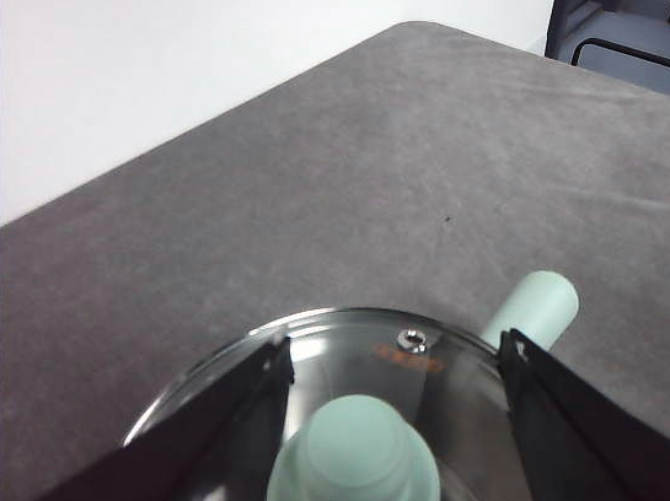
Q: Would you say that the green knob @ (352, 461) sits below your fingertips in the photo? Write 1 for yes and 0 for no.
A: 1.
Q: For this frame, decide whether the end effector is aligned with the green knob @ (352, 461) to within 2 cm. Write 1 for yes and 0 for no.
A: 0
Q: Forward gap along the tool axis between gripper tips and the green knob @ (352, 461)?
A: 0.9 cm.
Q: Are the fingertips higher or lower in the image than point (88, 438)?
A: Higher.
